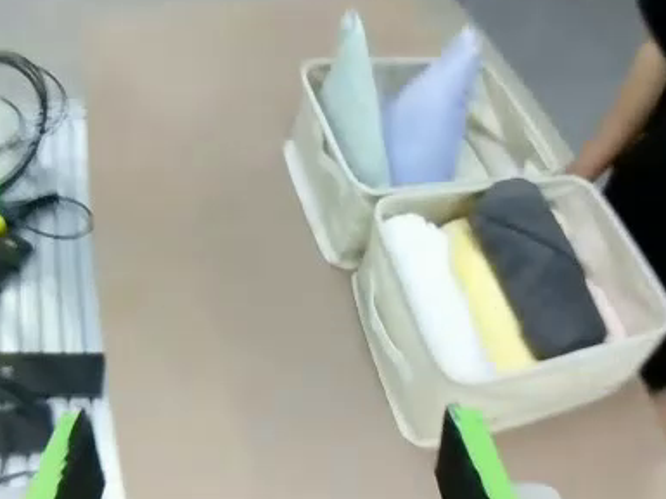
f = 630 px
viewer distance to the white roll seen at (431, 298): 61 cm.
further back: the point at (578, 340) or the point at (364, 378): The point at (364, 378).
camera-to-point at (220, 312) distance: 68 cm.
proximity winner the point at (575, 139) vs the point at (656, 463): The point at (656, 463).
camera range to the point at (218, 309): 68 cm.
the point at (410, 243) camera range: 63 cm.
